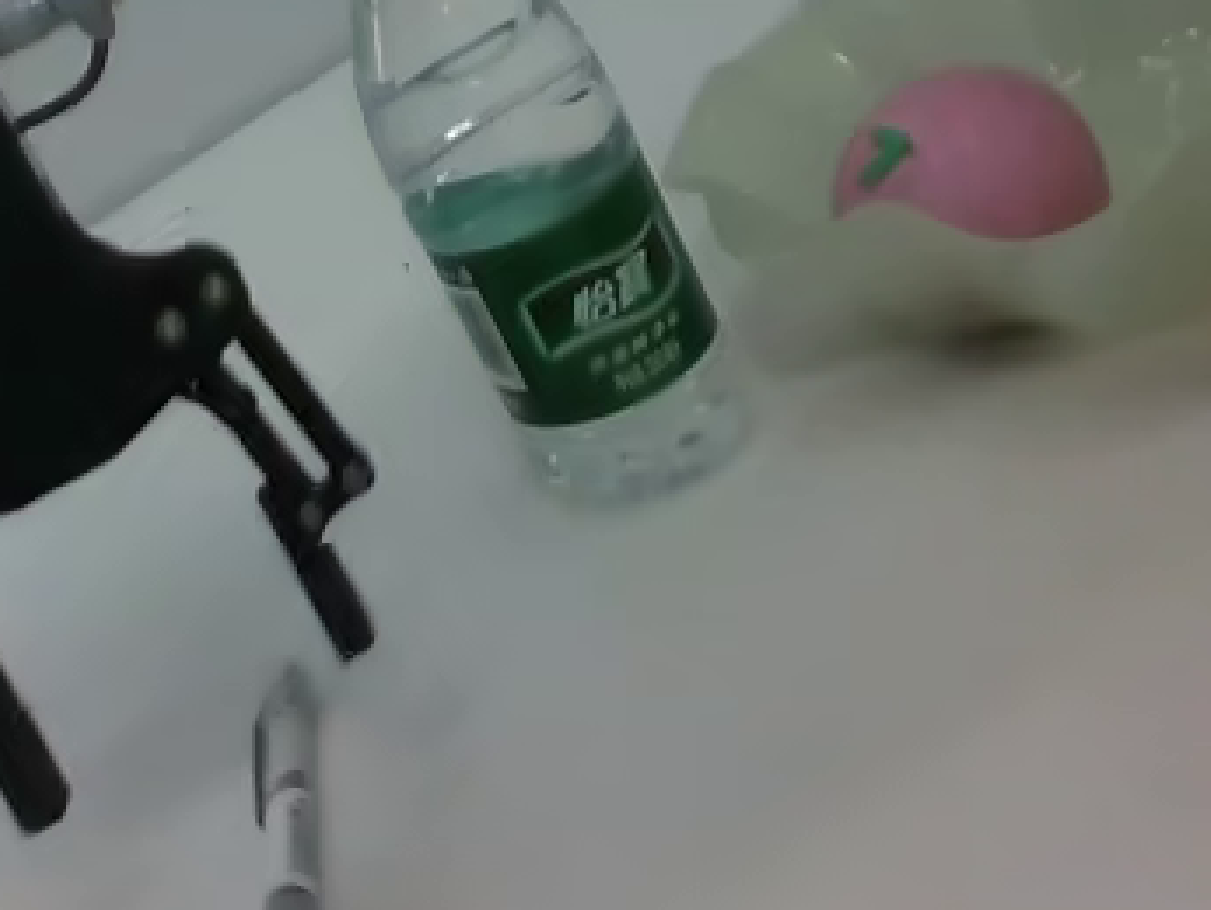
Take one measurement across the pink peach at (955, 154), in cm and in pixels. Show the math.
Real size ~ 6.0 cm
Edges: (845, 154), (1100, 154)
Size in pixels = 1100 - 845 = 255 px
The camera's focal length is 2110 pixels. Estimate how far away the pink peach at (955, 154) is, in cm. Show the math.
Depth = focal length * real size / size in pixels = 2110 * 6.0 / 255 = 49.6 cm
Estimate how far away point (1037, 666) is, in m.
0.421
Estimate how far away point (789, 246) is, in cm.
52.4
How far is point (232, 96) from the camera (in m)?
0.992
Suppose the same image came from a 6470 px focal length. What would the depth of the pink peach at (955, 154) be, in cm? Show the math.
Depth = focal length * real size / size in pixels = 6470 * 6.0 / 255 = 152.2 cm
